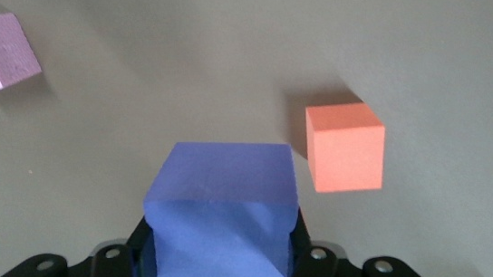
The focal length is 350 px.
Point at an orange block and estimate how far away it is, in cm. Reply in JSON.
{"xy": [345, 134], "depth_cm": 30.1}
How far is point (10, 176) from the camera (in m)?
0.392
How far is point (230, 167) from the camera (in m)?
0.152
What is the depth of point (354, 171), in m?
0.313
